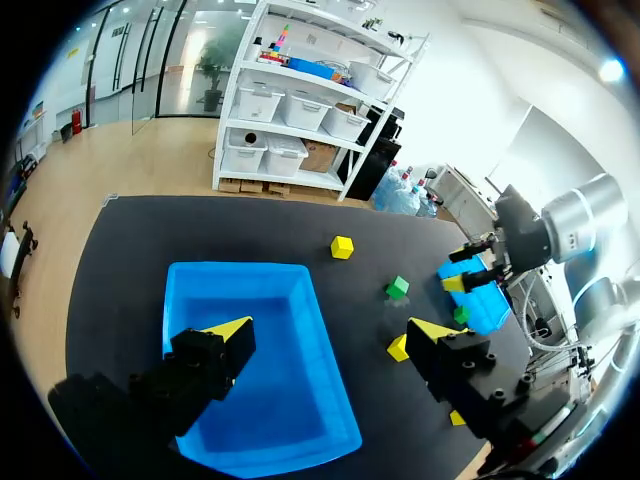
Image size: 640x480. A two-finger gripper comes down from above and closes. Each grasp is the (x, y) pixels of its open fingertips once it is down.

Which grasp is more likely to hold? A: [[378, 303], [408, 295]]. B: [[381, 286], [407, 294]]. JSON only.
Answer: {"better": "B", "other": "slips"}

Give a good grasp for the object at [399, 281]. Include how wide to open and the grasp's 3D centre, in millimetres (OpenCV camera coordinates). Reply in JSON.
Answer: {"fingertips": [[383, 282], [404, 297]], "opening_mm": 53, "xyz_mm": [125, 88, 387]}

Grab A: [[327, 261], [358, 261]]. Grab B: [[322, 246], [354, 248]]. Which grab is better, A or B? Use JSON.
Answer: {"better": "B", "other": "slips"}

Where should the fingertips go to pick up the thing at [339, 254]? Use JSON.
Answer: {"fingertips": [[324, 249], [354, 251]]}

